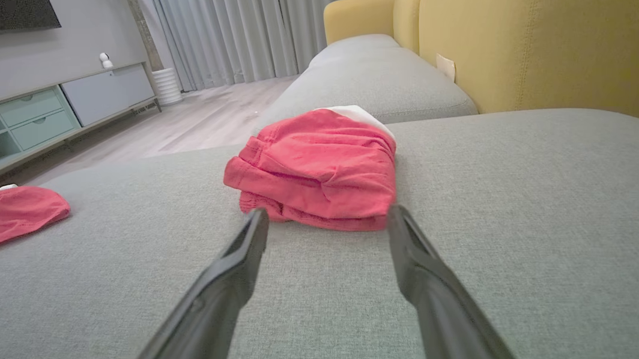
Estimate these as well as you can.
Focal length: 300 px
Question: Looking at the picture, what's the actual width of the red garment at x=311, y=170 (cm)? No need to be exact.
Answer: My estimate is 14 cm.

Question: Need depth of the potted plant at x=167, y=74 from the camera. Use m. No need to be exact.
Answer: That's 3.20 m.

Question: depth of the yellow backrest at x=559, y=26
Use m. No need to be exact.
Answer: The camera is 0.49 m from the yellow backrest at x=559, y=26.

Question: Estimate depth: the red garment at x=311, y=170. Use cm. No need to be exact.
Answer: 24 cm, roughly.

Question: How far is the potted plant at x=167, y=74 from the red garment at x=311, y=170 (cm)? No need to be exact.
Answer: Roughly 364 cm.

